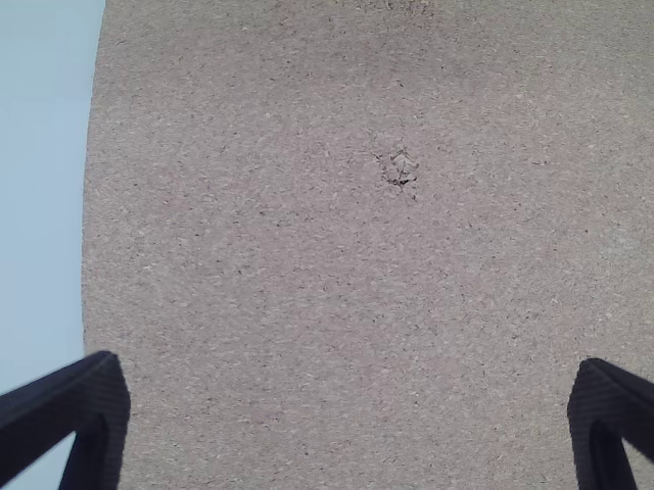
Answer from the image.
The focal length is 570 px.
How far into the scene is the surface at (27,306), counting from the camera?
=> 19.4 cm
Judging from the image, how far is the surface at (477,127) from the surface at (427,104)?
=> 2.0 cm
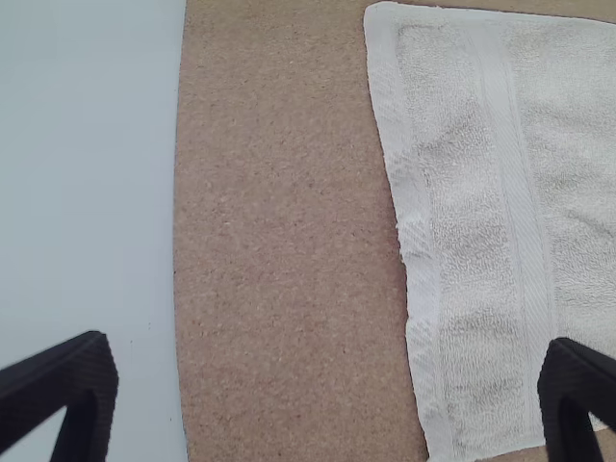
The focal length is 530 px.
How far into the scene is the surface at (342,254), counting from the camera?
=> 27.0 cm
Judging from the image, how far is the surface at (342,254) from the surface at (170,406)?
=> 12.0 cm
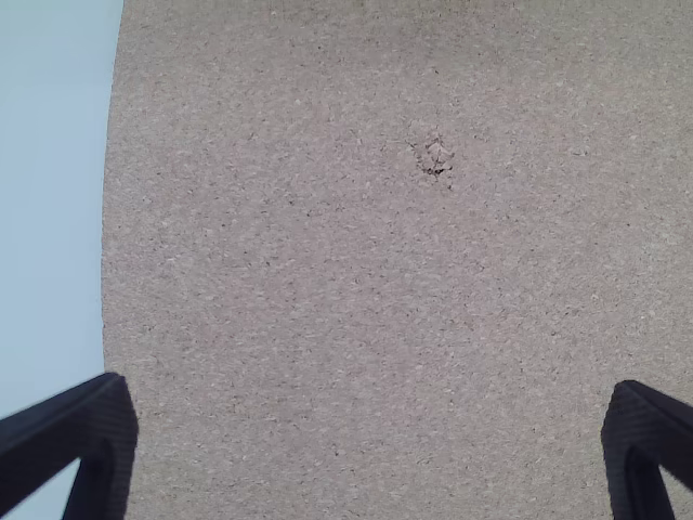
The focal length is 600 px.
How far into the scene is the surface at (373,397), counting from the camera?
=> 19.3 cm
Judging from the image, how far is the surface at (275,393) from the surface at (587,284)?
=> 11.1 cm
